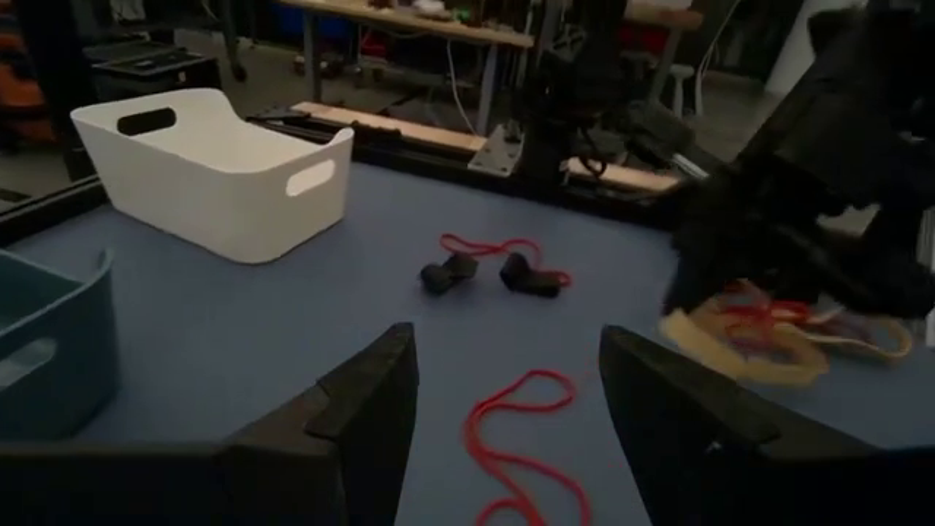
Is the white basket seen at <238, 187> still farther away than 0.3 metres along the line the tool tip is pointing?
no
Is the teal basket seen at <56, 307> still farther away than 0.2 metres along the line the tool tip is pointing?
no
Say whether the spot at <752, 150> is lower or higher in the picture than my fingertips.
higher
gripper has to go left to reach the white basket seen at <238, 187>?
yes
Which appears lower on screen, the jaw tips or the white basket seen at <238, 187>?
the jaw tips
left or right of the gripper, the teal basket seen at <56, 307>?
left
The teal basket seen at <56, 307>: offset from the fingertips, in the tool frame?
left by 0.184 metres, down by 0.028 metres, forward by 0.081 metres
